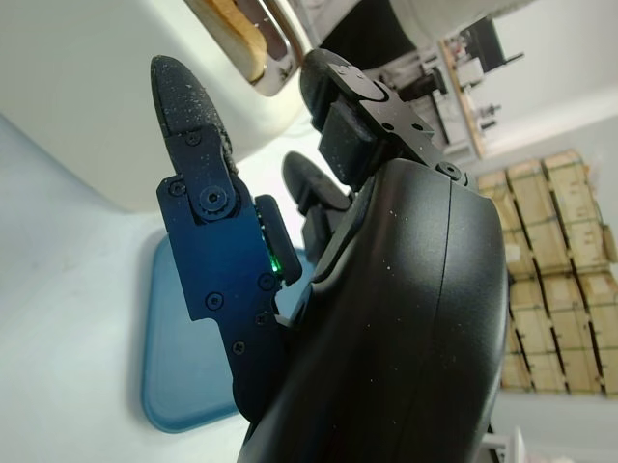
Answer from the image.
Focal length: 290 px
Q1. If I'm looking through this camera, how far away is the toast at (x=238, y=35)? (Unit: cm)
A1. 15 centimetres

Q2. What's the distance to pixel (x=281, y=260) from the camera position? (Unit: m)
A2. 0.08 metres

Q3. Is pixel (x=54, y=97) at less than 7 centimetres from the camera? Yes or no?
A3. no

